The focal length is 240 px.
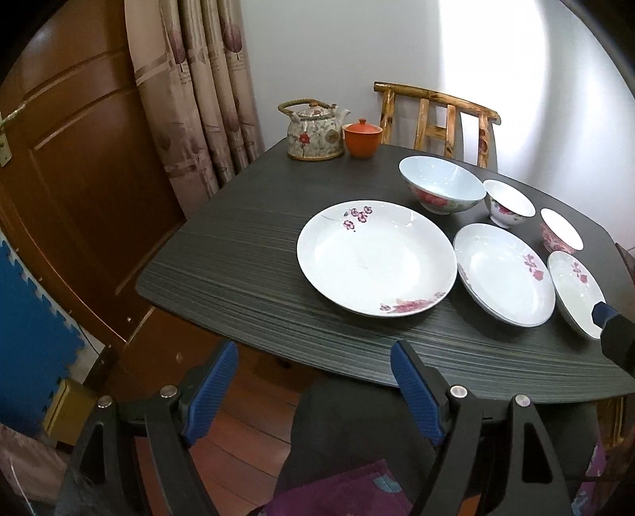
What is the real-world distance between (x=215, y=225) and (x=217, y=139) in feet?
1.888

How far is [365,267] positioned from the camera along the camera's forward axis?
0.283 m

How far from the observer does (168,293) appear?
27.9 cm

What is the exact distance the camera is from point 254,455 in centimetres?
56.5

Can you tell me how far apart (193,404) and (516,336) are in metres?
0.315

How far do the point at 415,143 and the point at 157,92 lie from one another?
33.40 inches

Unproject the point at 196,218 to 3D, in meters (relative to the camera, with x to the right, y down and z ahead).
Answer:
(-0.204, -0.096, 0.384)

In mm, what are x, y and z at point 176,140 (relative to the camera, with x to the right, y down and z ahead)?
(-464, -453, 642)

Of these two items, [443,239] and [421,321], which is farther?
[443,239]

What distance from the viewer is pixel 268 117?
838mm

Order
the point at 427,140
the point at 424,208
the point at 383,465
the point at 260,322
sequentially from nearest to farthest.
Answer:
the point at 383,465
the point at 260,322
the point at 424,208
the point at 427,140

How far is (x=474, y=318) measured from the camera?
0.757 ft

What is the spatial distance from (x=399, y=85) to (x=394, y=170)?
0.391 m

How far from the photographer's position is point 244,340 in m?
0.235

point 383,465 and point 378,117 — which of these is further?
point 378,117

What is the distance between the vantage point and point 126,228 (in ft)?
2.235

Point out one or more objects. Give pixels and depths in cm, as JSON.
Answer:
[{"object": "flowered teapot", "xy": [316, 131], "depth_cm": 45.4}, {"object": "orange lidded cup", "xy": [362, 139], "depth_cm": 45.5}]

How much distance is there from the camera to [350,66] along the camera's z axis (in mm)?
580
